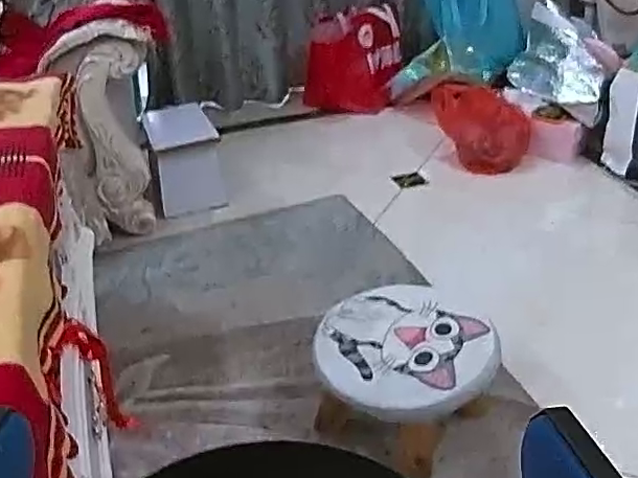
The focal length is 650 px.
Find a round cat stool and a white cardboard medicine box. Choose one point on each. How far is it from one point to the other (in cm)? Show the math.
Round cat stool: pixel (399, 357), depth ≈ 86.2 cm
White cardboard medicine box: pixel (184, 140), depth ≈ 156.5 cm
Gap in the image plane ≈ 55.7 cm
Depth gap = 156.5 - 86.2 = 70.3 cm
Distance = √(gap in the image plane² + depth gap²) = √(55.7² + 70.3²) = 89.7 cm
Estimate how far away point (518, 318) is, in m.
1.166
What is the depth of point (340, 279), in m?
1.321
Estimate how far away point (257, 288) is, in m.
1.317
